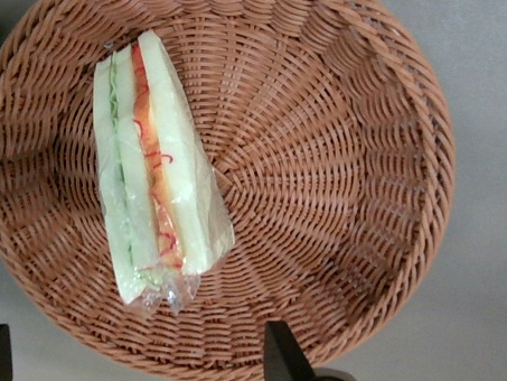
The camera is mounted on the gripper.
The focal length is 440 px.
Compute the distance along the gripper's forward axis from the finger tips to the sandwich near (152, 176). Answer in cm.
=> Around 6.3 centimeters to go.
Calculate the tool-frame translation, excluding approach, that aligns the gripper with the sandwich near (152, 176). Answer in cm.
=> Shift 0.8 centimeters left and 4.8 centimeters up.
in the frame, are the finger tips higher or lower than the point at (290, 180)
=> The finger tips are lower in the frame.
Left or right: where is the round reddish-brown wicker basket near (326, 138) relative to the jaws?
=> Going by the photo, right.
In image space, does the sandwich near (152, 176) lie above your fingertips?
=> Yes.
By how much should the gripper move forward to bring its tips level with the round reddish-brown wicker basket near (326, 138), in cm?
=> Roughly 12.8 centimeters.
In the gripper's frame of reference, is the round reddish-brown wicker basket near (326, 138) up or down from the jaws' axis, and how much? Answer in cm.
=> Move 6.4 centimeters up.
